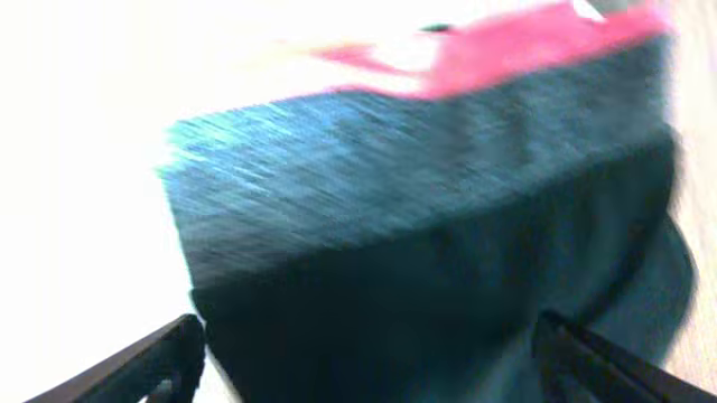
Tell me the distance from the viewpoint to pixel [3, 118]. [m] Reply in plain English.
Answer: Seen from the camera, pixel [3, 118] lies at a depth of 0.202m.
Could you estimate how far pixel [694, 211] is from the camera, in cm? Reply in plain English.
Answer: Looking through the camera, pixel [694, 211] is about 32.8cm away.
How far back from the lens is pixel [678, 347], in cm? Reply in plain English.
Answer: Relative to the camera, pixel [678, 347] sits at a depth of 35.4cm.
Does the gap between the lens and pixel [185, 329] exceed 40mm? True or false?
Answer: true
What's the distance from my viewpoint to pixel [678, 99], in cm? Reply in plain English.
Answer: The distance between the lens and pixel [678, 99] is 30.7cm.
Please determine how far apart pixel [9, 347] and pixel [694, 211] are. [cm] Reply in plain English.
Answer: Between pixel [9, 347] and pixel [694, 211], the distance is 53.5cm.
